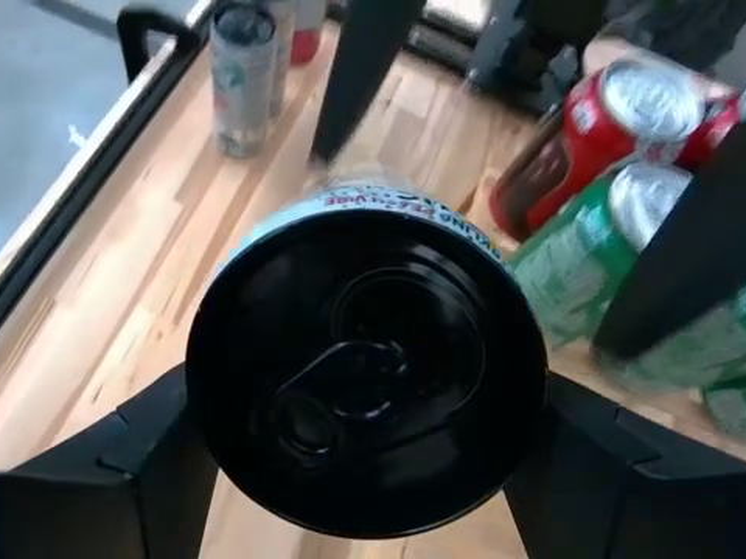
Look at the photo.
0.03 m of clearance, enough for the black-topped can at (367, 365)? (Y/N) N
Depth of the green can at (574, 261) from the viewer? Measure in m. 0.250 m
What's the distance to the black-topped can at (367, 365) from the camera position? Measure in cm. 8.0 cm
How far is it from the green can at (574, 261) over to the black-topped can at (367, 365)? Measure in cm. 21.1 cm
